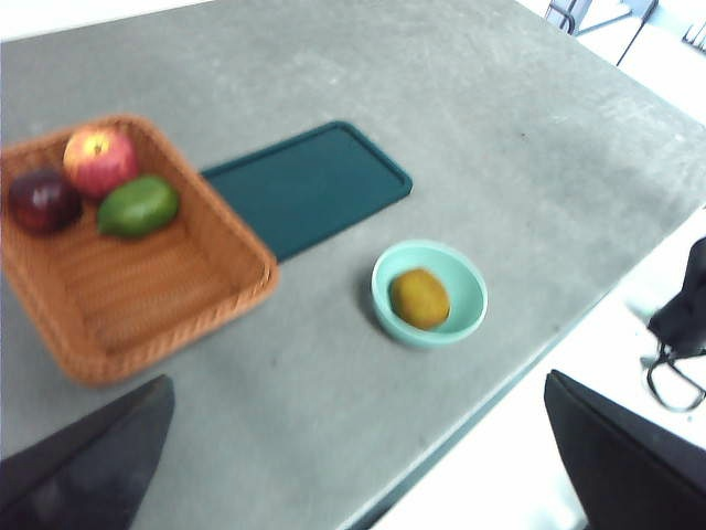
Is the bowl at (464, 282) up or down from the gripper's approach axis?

down

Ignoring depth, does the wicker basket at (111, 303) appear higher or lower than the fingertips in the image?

higher

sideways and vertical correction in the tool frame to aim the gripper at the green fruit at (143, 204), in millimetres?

217 mm left, 47 mm down

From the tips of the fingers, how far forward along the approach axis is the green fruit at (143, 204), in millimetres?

approx. 384 mm

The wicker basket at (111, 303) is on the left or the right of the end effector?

left

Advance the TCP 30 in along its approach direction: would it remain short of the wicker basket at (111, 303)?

no

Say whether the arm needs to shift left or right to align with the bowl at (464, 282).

right

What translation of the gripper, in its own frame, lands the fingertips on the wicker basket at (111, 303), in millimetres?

240 mm left, 131 mm down, 334 mm forward

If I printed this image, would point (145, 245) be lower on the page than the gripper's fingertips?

no

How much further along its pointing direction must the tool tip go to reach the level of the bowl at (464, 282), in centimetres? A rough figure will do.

approx. 39 cm

